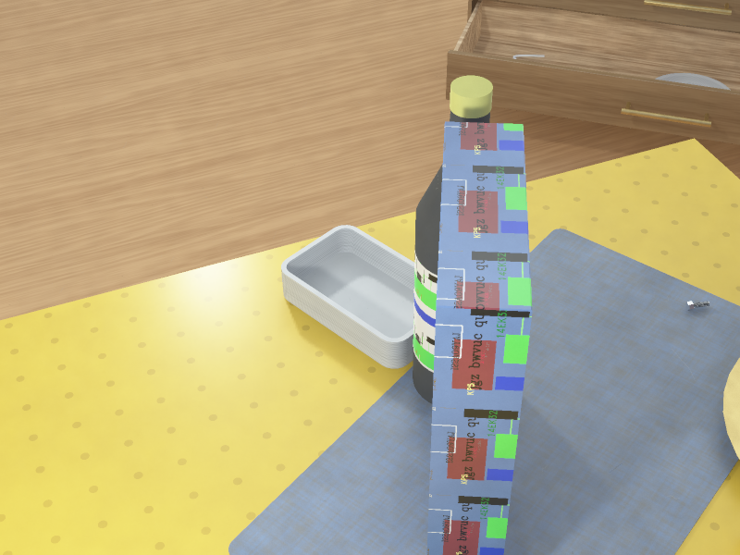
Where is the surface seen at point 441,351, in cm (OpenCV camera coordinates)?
(4.1, 4.3, 63.0)

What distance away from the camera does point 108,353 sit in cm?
100.2

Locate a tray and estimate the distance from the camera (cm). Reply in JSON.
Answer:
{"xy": [356, 292], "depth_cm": 105.3}

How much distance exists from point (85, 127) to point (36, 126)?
110 millimetres

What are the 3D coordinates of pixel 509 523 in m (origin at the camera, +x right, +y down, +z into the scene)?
(0.109, 0.193, 0.855)

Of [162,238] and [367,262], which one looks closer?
[367,262]

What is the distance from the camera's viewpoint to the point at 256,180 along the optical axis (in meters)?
2.245

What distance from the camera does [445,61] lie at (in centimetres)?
258.9

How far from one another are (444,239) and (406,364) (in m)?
0.349

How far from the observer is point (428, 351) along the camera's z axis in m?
0.910

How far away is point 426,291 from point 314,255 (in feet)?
0.735

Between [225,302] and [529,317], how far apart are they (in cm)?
50.0

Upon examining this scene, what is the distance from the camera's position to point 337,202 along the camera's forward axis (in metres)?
2.188

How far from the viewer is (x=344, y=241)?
1090 mm

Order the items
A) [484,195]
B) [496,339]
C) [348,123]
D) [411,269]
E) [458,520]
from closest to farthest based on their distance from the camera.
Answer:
[496,339] → [484,195] → [458,520] → [411,269] → [348,123]

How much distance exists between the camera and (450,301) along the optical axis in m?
0.609

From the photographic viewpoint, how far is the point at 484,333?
2.025ft

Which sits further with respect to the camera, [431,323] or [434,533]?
[431,323]
